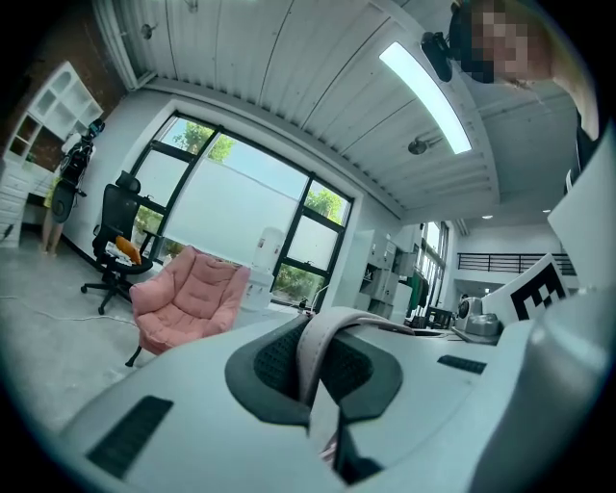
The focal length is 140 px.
Q1. Is it the case that the spot at (341, 117) lies farther from the camera than the armchair?
A1. Yep

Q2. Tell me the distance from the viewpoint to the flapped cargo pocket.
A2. I can't answer that: there isn't a flapped cargo pocket in the photo.

